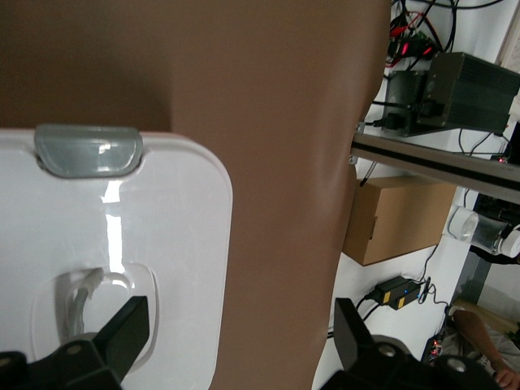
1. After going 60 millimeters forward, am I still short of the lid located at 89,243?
Yes.
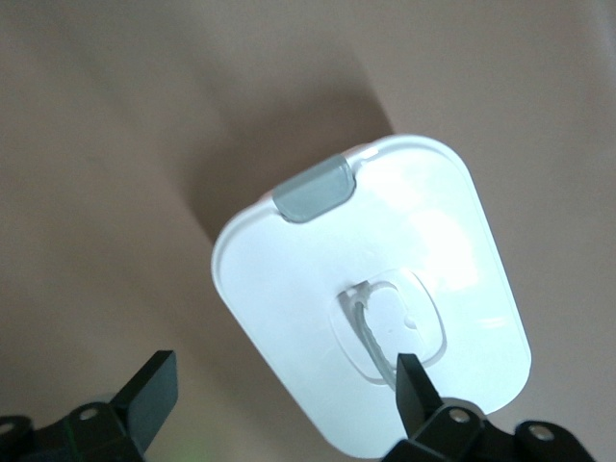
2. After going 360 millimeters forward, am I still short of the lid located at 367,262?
No.
